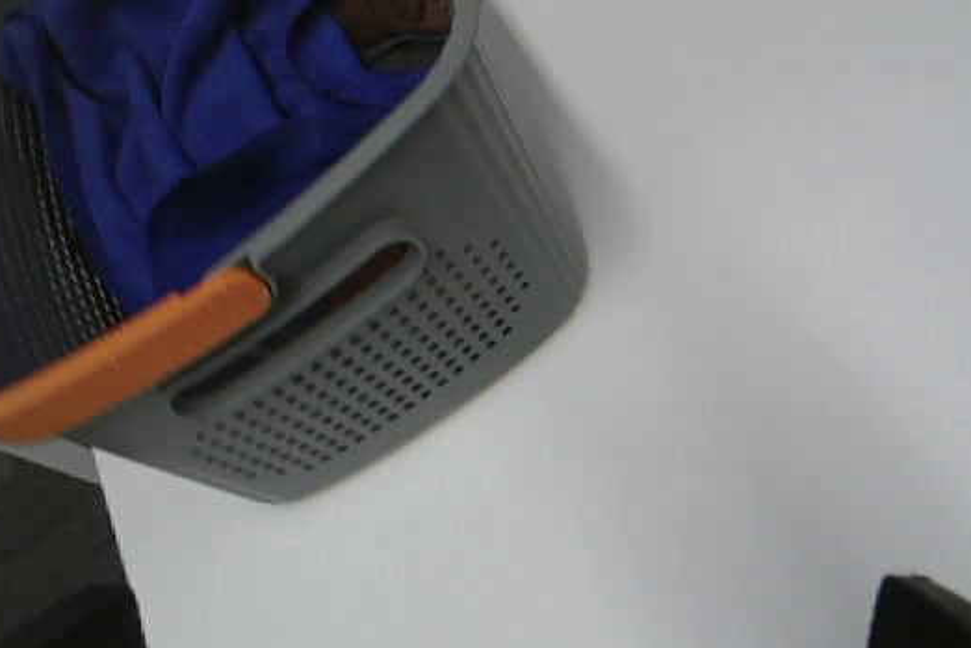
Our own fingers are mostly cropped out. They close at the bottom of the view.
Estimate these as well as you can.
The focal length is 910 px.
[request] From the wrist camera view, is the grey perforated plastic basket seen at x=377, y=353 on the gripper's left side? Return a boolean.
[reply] True
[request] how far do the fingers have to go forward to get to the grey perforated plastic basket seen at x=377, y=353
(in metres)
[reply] Approximately 0.287 meters
